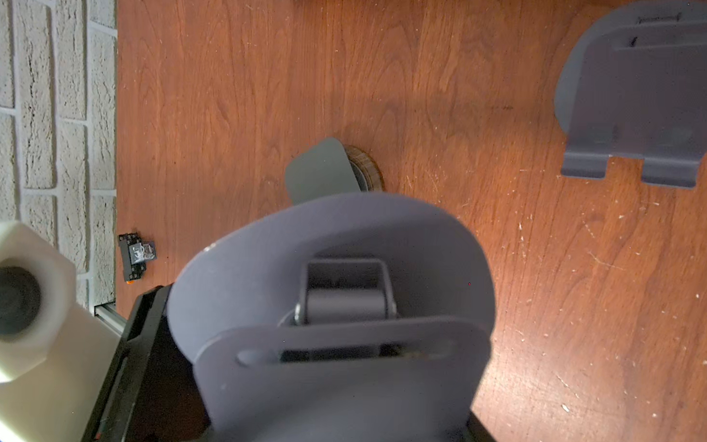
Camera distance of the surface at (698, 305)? 19.1 centimetres
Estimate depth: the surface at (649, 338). 20.3 centimetres
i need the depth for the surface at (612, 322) 21.1 centimetres
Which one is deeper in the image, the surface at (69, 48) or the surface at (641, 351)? the surface at (69, 48)
